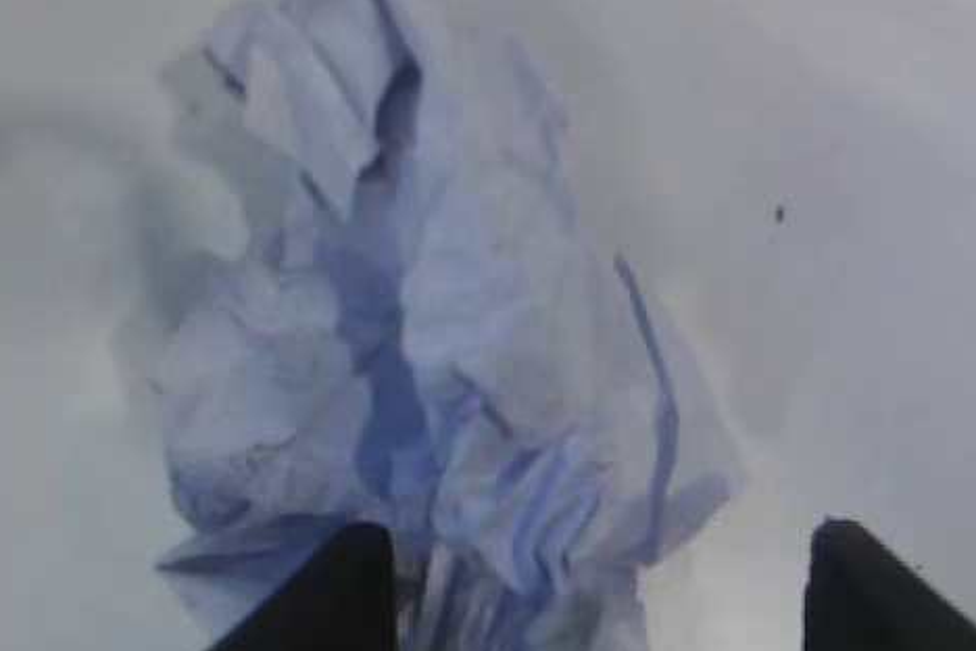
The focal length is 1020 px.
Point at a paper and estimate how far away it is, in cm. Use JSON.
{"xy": [447, 297], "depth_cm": 11.0}
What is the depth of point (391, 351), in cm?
11.7
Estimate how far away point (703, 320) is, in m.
0.146
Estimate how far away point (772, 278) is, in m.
0.145
